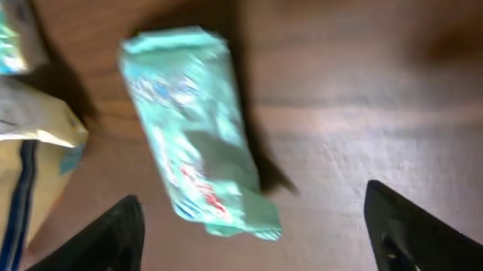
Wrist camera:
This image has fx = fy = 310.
Q1. Align with the bag seen at (22, 136): left or right? Answer in JSON.
A1. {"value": "left"}

